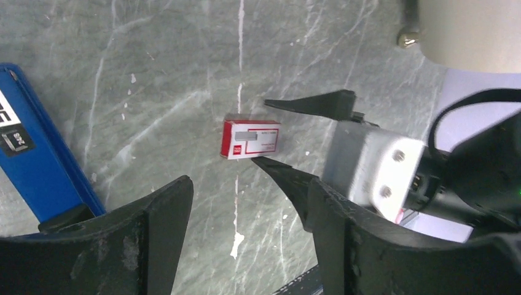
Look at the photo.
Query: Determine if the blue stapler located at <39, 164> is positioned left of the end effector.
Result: Yep
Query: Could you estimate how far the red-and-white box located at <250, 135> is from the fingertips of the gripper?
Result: 13.3 cm
